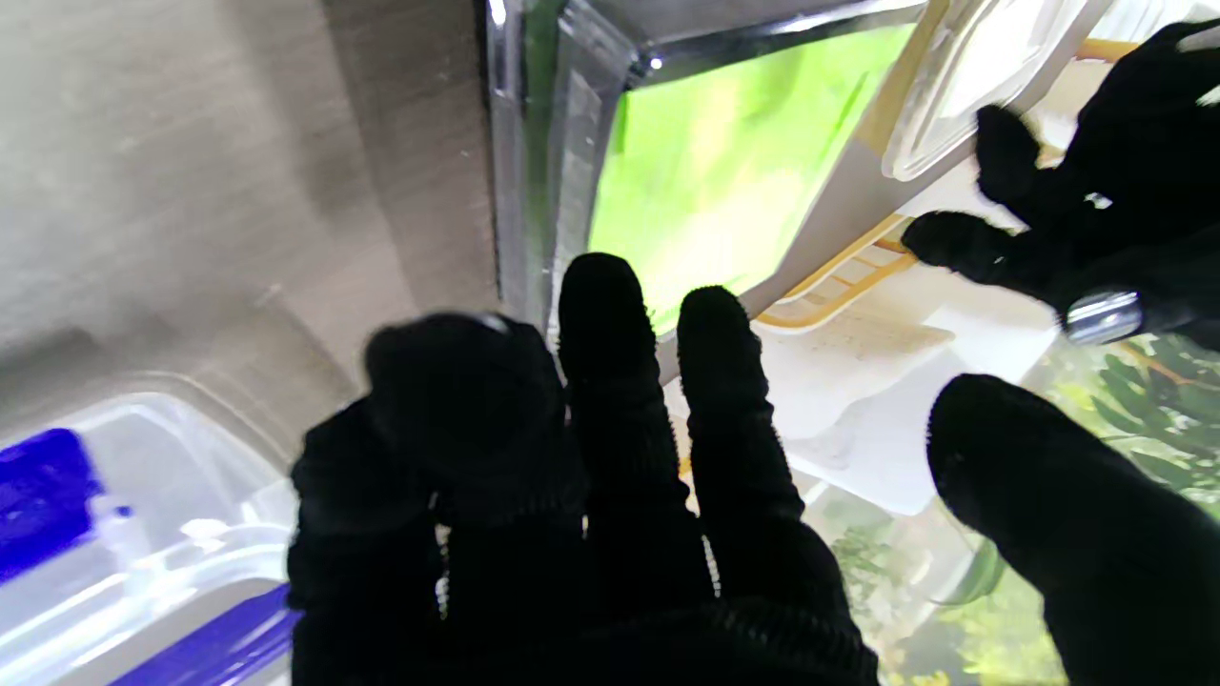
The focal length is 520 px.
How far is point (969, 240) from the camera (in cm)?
18.1
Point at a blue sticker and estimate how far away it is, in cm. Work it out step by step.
Position in the image: (49, 479)
Opposite edges: (51, 430), (51, 557)
Apparent size = 557 − 430 = 127 px
Actual size ≈ 2.8 cm
Distance from the camera = focal length × actual size / apparent size = 520 × 2.8 / 127 = 11.5 cm
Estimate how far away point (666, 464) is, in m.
0.109
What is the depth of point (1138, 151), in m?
0.163
